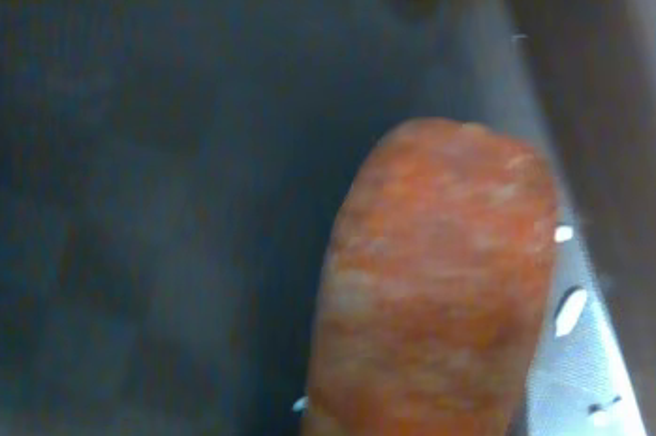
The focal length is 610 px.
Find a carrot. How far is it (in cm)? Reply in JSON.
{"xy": [440, 258], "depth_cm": 6.3}
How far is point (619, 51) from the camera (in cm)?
7.5
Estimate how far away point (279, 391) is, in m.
0.092
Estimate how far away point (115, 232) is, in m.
0.083
